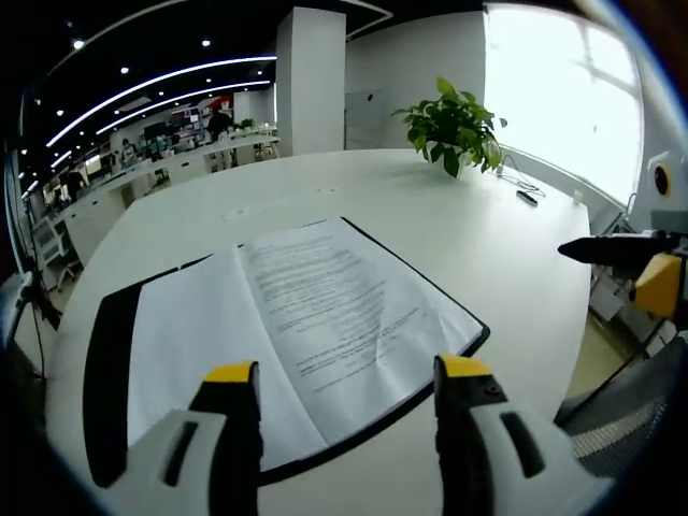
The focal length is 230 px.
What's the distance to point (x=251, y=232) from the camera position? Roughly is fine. 15 inches
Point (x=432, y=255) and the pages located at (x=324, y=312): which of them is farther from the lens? point (x=432, y=255)
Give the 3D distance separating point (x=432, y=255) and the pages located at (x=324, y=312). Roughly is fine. 8 inches
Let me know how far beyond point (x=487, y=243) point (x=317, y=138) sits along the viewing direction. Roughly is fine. 88 inches
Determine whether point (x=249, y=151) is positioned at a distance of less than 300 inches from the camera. yes
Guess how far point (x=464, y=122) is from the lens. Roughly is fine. 22 inches
